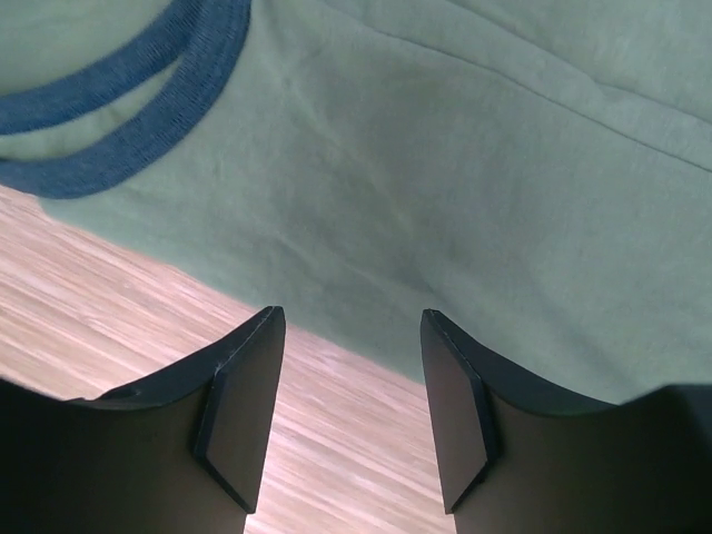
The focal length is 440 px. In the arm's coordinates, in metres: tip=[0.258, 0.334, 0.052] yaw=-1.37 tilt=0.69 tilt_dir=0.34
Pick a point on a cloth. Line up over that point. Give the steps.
Cloth: at (487, 161)
Going straight down, the gripper lands at: (360, 293)
Error right in the picture: about 0.049 m
Error up in the picture: about 0.054 m
Picture right, in the arm's axes = (cos(yaw), sin(yaw)) = (cos(-1.37), sin(-1.37)) = (0.199, -0.980)
Picture up, in the arm's axes = (-sin(yaw), cos(yaw)) = (0.980, 0.199)
Move = error right * picture right + error up * picture up = 0.049 * (0.199, -0.980) + 0.054 * (0.980, 0.199) = (0.063, -0.037) m
Target = tip + move = (0.258, 0.334) + (0.063, -0.037) = (0.321, 0.297) m
Length of the move = sqrt(0.063^2 + (-0.037)^2) = 0.073 m
Lined up to begin with (within 0.02 m)? 0.073 >= 0.02, so no
